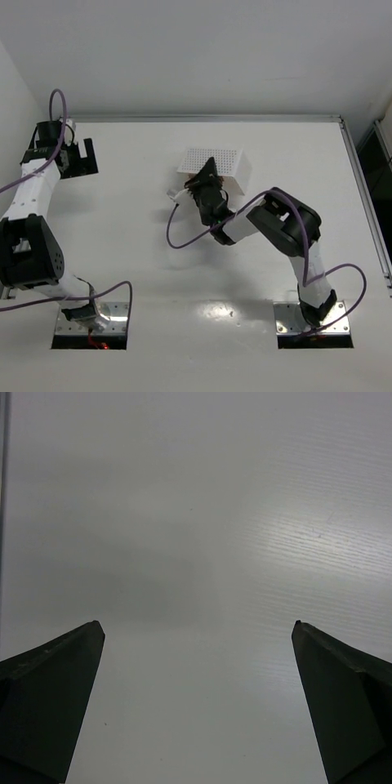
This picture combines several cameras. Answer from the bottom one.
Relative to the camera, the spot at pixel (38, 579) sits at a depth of 0.297 m.
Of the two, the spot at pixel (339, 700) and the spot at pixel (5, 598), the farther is the spot at pixel (5, 598).
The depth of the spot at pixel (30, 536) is 0.289 m.
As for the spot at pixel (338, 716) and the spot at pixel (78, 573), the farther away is the spot at pixel (78, 573).
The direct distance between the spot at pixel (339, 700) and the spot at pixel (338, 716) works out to 0.005 m.
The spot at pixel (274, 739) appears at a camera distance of 0.327 m.
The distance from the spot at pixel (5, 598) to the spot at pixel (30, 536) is 0.064 m.
